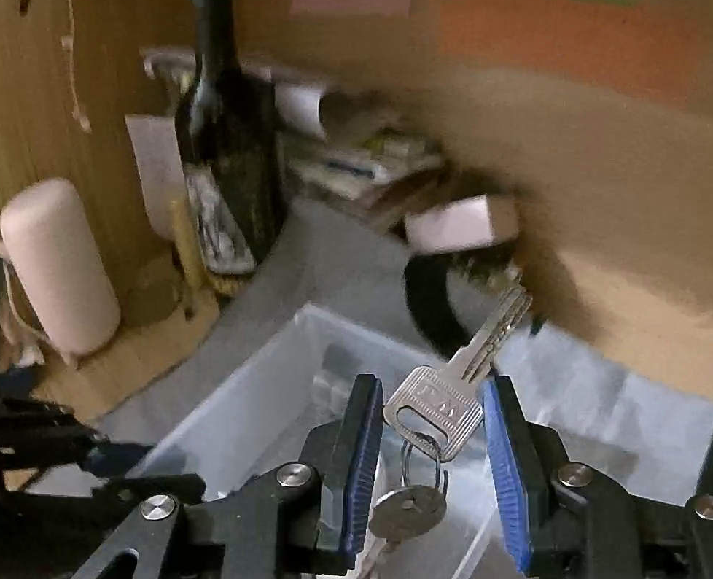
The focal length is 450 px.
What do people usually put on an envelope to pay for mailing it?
A postage stamp
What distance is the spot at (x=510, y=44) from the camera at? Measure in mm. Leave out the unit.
299
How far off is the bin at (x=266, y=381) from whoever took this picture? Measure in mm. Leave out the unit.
272
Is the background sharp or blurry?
Somewhat blurry
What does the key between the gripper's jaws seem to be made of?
It seems to be made of silvery metal.
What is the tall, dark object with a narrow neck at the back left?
A bottle
